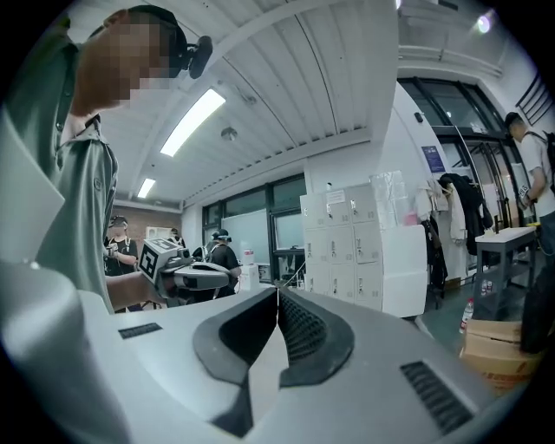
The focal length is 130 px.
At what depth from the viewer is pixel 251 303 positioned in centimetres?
8.1

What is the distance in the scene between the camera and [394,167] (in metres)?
1.476

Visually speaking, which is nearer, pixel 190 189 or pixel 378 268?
pixel 378 268

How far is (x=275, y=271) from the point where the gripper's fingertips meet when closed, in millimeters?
2669

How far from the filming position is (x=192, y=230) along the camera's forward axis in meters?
3.839

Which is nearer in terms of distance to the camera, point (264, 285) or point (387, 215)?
point (387, 215)

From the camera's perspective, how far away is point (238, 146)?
1.998m

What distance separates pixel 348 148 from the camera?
1826 mm

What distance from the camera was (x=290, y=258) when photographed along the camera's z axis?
8.273ft

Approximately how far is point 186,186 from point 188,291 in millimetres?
3953

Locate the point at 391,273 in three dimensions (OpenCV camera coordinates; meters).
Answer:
(1.164, 0.519, 1.073)

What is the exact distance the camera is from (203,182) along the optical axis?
10.113 feet

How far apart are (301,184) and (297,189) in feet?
0.420

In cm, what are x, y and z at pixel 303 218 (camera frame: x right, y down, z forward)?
(30.3, -7.2, 166.5)

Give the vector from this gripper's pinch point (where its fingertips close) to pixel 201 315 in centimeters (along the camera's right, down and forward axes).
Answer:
(-3.4, -0.4, -5.1)

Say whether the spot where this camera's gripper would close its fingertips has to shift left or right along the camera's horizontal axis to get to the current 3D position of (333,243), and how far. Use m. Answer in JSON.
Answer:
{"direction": "right", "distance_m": 0.632}

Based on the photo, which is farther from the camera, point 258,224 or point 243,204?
point 243,204

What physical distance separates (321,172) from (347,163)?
1.439 feet

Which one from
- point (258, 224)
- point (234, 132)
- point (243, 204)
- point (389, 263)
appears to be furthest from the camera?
point (243, 204)

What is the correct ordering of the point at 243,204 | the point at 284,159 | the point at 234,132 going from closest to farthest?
1. the point at 234,132
2. the point at 284,159
3. the point at 243,204

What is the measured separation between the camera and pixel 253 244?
2.974 m

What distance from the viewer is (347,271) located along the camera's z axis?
1339 millimetres

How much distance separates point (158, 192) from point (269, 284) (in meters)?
4.089

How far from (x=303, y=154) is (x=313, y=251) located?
162.3cm

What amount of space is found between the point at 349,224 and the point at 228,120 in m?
2.038

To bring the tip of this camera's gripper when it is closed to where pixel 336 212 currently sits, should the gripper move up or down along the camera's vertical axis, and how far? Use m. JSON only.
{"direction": "up", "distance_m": 0.190}

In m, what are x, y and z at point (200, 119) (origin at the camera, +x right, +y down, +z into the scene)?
(-0.790, -1.051, 0.996)
